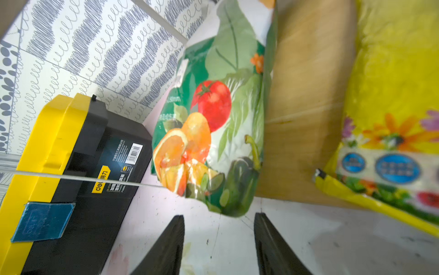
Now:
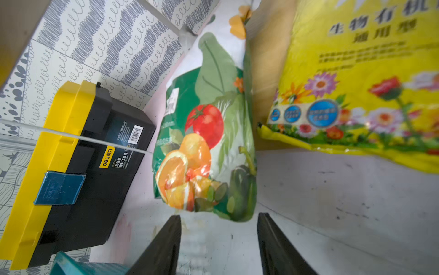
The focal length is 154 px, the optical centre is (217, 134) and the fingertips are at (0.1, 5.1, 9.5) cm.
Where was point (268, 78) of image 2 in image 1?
[303, 101]
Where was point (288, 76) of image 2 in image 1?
[374, 101]
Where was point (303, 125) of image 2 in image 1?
[426, 194]
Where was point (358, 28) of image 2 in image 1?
out of view
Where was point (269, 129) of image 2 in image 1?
[344, 186]
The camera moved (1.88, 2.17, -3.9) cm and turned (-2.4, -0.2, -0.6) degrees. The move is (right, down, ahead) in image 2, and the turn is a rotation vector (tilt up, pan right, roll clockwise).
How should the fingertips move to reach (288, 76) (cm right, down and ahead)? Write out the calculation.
Match in image 1: (374, 101)
Lens distortion: small
With the camera's turn undone = (374, 101) rotated by (2.4, 0.2, 0.6) degrees = (377, 96)
Shift in x = 377 - 288 = 89 px
Pixels from centre = 377 - 217 = 160 px
Depth = (focal length * move right - pixels from centre * move ahead) / shift = (154 * 1.88 - 160 * (-3.9)) / 89 = (289.52 - (-624)) / 89 = 913.52 / 89 = 10.3 cm
Right of the camera: about 4.8 cm
Down from the camera: about -3.6 cm
From the fingertips = (right, down, depth) - fingertips = (4.8, -3.6, 10.3) - (0.1, 5.1, 9.5) = (4.7, -8.7, 0.8) cm
Is that point where the fingertips would close? no
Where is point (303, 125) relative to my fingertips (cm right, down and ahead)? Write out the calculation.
Match in image 1: (426, 194)
Lens distortion: small
With the camera's turn undone = (426, 194) rotated by (2.4, 0.2, 0.6) degrees = (424, 189)
Shift in x = 424 - 303 = 121 px
Pixels from centre = 424 - 217 = 207 px
Depth = (focal length * move right - pixels from centre * move ahead) / shift = (154 * 1.88 - 207 * (-3.9)) / 121 = (289.52 - (-807.3)) / 121 = 1096.82 / 121 = 9.1 cm
Right of the camera = (x - centre x) * depth / focal length = (303 - 217) * 9.1 / 154 = 5.1 cm
Down from the camera = (y - centre y) * depth / focal length = (125 - 134) * 9.1 / 154 = -0.5 cm
From the fingertips = (right, down, depth) - fingertips = (5.1, -0.5, 9.1) - (0.1, 5.1, 9.5) = (5.0, -5.6, -0.4) cm
Is that point where the fingertips would close? no
